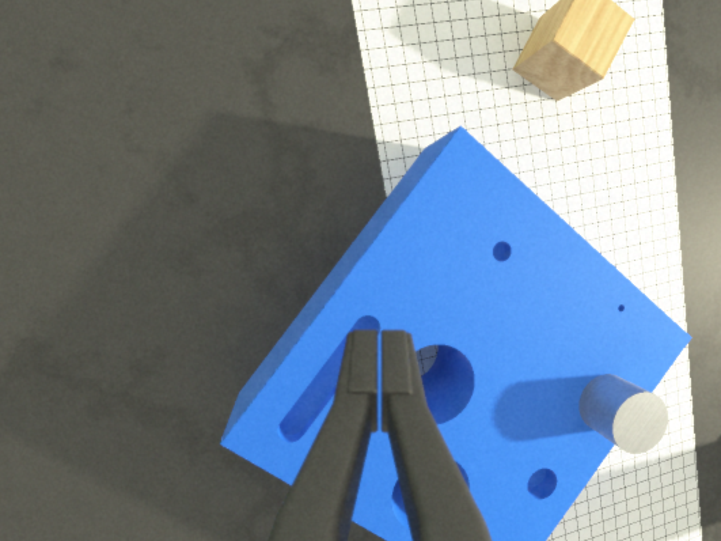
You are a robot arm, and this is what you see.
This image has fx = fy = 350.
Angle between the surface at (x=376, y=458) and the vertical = 90°
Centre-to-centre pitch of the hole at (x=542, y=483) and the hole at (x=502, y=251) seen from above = 13.4 centimeters
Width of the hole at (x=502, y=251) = 1.0 centimeters
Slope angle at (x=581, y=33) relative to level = 0°
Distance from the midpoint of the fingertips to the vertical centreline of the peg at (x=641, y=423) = 15.1 centimeters
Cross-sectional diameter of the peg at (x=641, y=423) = 3.3 centimeters
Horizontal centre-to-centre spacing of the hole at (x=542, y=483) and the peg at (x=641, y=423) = 5.8 centimeters
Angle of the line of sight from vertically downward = 12°
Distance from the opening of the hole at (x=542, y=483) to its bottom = 0.9 centimeters
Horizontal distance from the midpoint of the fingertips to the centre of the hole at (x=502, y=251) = 8.0 centimeters
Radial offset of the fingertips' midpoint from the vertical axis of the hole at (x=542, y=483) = 14.5 centimeters
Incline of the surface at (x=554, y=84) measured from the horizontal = 90°
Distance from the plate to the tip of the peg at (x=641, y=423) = 2.2 centimeters
